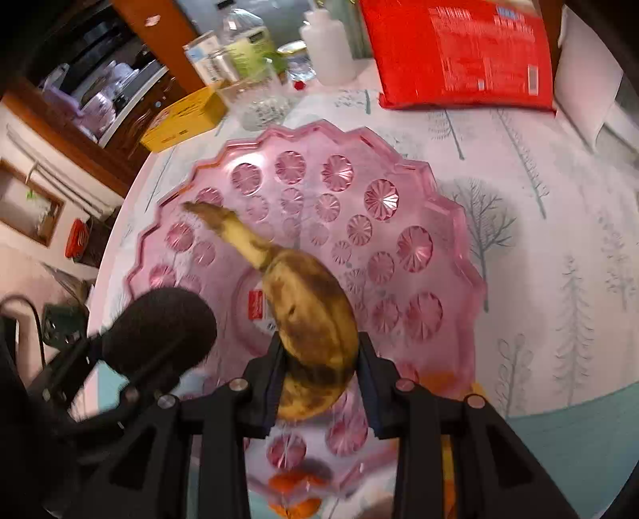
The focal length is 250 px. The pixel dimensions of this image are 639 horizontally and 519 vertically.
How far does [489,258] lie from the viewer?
0.559ft

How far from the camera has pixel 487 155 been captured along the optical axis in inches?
7.73

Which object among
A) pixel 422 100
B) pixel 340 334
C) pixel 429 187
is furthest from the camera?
pixel 422 100

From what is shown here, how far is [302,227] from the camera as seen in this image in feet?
0.667

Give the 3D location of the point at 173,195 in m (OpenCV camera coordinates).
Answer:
(-0.140, -0.075, 0.193)

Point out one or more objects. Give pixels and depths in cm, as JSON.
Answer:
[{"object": "brown-spotted banana", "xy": [311, 315], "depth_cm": 9.2}, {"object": "bowl", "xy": [423, 248], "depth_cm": 13.5}, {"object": "avocado", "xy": [159, 327], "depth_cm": 11.5}]

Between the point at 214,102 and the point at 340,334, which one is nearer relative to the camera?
the point at 340,334

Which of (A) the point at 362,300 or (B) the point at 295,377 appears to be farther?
(A) the point at 362,300

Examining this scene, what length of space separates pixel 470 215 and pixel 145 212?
44.0 centimetres

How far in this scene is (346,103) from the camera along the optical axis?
26.7cm

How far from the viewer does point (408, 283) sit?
14.5cm

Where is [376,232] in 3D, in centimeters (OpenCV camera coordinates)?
(3.9, -3.0, 16.6)

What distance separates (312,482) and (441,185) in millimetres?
286

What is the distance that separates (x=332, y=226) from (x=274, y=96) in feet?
0.714

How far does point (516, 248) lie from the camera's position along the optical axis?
0.165m

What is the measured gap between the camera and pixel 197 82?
0.382m

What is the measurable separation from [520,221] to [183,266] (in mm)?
325

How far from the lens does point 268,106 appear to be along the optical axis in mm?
263
